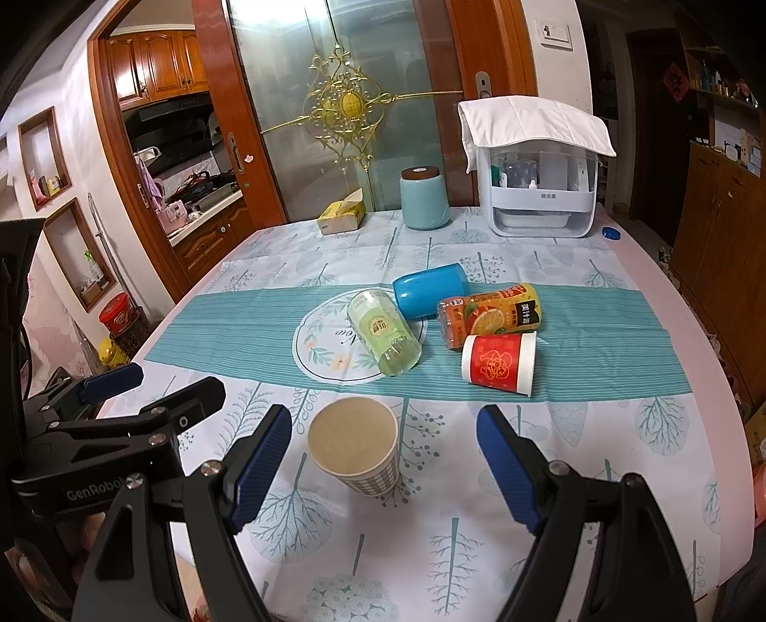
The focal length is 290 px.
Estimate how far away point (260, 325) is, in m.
0.488
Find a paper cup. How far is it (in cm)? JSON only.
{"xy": [354, 433], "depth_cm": 23.9}
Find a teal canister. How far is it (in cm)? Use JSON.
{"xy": [421, 184], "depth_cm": 57.4}
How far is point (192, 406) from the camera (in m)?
0.112
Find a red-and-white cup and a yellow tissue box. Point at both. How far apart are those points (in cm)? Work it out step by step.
Red-and-white cup: at (496, 361), depth ≈ 28.0 cm
Yellow tissue box: at (344, 215), depth ≈ 69.0 cm
Gap in the image plane ≈ 38.4 cm
Depth gap = 69.0 − 28.0 = 41.0 cm
Straight-line distance = √(gap in the image plane² + depth gap²) = √(38.4² + 41.0²) = 56.2 cm
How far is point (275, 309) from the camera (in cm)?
51.3
